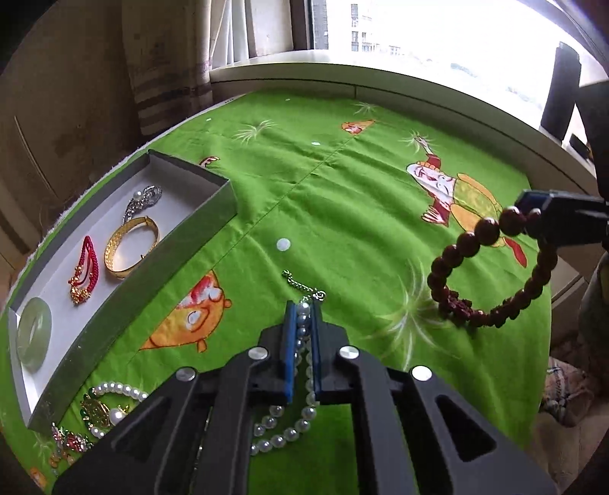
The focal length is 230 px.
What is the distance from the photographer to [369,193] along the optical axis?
0.614 ft

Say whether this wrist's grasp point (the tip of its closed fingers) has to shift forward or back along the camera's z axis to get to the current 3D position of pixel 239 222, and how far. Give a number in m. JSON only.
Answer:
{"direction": "forward", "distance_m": 0.045}

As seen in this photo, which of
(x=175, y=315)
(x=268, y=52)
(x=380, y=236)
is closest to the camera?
(x=175, y=315)

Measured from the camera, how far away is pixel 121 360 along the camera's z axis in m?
0.109

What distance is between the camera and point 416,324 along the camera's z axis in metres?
0.120

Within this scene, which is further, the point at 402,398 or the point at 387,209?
the point at 387,209

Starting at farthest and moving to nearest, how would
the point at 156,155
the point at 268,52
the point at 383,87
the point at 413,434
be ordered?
the point at 268,52 > the point at 383,87 > the point at 156,155 > the point at 413,434

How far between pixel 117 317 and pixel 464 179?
333 mm

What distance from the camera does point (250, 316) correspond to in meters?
0.131

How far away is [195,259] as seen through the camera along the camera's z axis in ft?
0.512

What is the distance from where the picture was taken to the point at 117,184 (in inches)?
8.05

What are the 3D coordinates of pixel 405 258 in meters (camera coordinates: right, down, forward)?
(0.069, 0.006, 0.147)

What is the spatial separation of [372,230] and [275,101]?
338mm

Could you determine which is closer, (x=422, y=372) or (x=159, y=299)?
(x=422, y=372)

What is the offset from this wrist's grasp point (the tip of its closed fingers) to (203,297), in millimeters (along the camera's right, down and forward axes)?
(-64, -4, 8)

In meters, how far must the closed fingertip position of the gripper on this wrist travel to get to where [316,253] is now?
0.041

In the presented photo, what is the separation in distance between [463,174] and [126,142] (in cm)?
113.1

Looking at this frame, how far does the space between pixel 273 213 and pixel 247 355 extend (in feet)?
0.404

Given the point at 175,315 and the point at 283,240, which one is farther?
the point at 283,240

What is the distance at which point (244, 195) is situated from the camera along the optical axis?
192mm

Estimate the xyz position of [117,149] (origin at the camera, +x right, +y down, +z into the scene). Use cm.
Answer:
(-78.7, -42.6, 69.0)

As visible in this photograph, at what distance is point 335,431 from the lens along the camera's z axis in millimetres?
89

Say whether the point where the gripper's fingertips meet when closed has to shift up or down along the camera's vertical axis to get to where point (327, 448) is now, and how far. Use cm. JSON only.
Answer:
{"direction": "down", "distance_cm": 6.2}

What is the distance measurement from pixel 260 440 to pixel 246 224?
0.145 m

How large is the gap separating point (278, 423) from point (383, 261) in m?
0.115

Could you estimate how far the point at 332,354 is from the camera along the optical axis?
0.263ft

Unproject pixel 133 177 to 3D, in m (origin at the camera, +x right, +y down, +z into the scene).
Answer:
(-0.205, -0.089, 0.220)
